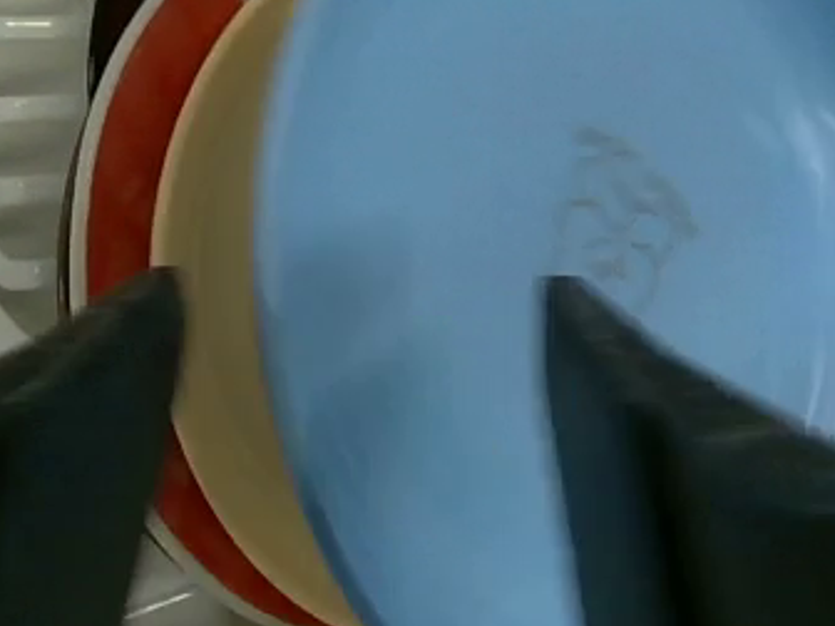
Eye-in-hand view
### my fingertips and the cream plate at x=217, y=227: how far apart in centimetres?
8 centimetres

